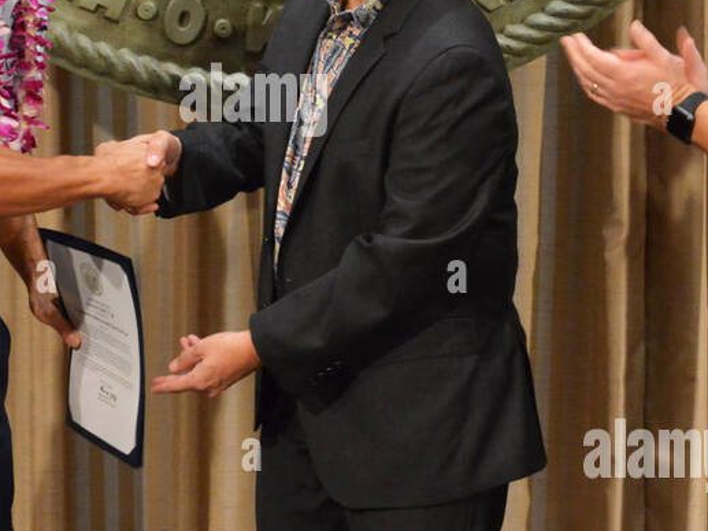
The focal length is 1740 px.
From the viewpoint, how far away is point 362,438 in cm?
233

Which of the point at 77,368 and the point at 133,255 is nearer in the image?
the point at 77,368

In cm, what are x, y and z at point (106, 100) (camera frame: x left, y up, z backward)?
(47, 31, -329)

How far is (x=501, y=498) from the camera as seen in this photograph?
95.7 inches

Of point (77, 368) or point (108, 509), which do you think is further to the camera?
point (108, 509)

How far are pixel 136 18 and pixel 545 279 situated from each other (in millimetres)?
1027

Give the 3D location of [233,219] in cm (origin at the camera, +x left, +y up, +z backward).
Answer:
(23, 9, -332)

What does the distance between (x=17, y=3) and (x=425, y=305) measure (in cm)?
79

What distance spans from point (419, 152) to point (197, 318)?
45.6 inches

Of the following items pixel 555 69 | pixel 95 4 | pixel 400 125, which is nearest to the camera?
pixel 400 125

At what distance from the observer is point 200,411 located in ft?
11.1

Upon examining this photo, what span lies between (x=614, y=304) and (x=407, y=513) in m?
1.12

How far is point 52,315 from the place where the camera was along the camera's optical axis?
2.69 metres

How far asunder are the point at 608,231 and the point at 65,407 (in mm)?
1099

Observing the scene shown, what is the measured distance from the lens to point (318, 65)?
2438mm

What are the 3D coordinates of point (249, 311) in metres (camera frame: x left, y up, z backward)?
(0.20, -0.09, -3.34)

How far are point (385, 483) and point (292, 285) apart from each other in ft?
0.98

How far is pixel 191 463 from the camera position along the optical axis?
3.36m

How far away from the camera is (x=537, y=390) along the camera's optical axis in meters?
3.40

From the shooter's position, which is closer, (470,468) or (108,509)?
(470,468)

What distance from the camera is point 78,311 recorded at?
8.57 ft

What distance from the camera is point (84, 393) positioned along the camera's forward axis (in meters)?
2.63

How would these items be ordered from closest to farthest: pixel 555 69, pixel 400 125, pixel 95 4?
pixel 400 125, pixel 95 4, pixel 555 69
